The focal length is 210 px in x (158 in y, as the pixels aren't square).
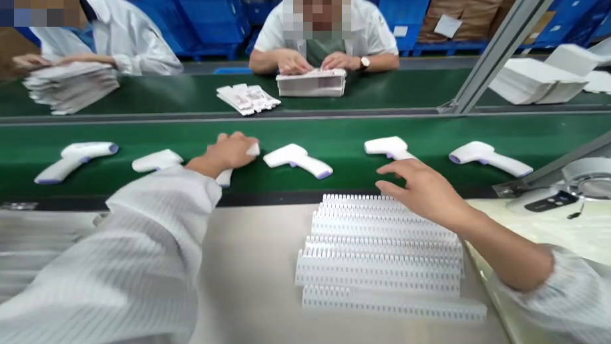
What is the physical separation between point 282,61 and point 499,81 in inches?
26.02

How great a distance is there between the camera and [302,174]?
0.46 meters

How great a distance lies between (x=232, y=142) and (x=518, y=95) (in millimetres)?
798

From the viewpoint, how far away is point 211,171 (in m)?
0.36

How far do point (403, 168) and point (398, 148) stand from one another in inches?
7.43

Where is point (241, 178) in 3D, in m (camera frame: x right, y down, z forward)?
(-0.139, 0.019, 0.490)

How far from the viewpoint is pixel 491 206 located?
324mm

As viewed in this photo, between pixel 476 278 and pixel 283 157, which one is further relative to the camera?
pixel 283 157

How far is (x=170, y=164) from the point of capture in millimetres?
493

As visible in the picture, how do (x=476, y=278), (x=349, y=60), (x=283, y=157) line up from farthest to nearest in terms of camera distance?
(x=349, y=60), (x=283, y=157), (x=476, y=278)

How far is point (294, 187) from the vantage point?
0.44 metres

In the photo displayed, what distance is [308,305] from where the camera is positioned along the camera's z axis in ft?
0.93

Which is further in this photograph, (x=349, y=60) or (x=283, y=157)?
(x=349, y=60)

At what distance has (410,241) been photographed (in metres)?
0.30

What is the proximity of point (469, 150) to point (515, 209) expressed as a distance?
179 millimetres

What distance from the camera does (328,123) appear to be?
605 mm

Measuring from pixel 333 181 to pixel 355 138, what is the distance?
236mm

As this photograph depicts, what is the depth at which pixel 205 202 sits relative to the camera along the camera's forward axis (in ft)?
0.97

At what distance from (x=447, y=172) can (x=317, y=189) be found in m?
0.32

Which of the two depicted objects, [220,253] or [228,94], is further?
[228,94]

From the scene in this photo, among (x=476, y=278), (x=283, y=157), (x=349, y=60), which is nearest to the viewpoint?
(x=476, y=278)

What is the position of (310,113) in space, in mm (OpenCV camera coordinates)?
(16, -229, 618)

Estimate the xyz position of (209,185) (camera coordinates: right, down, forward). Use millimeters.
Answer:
(-129, 25, 309)
